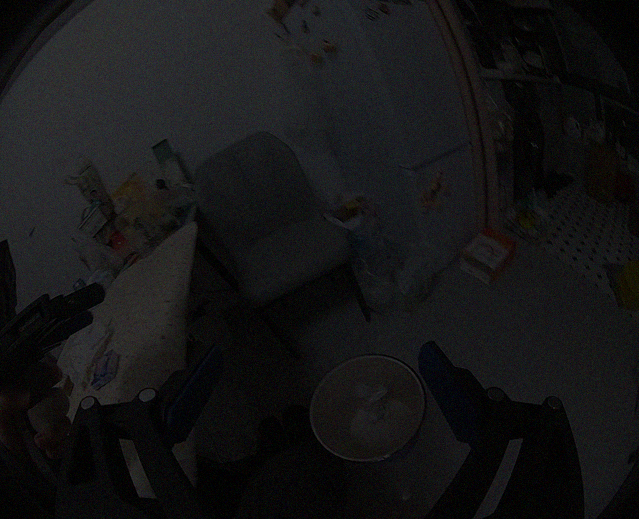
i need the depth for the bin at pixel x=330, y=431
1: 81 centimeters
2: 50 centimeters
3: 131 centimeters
2

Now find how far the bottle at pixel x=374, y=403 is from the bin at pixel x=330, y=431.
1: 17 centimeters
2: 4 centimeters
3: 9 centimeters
1

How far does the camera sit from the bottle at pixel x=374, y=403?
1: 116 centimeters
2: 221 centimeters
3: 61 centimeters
3

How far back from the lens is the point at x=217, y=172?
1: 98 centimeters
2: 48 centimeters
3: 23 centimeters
1

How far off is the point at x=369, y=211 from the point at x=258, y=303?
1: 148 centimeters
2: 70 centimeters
2

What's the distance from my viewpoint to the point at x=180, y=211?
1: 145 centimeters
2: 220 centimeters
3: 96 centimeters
3

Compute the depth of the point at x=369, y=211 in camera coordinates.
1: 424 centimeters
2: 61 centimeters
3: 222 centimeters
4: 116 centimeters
4

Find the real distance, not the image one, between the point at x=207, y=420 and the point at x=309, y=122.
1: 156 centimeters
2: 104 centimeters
1

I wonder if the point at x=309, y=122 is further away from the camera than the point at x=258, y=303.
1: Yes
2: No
1

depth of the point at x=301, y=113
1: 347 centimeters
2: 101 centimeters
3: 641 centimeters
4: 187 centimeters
2

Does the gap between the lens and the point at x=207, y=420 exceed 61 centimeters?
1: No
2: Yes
2

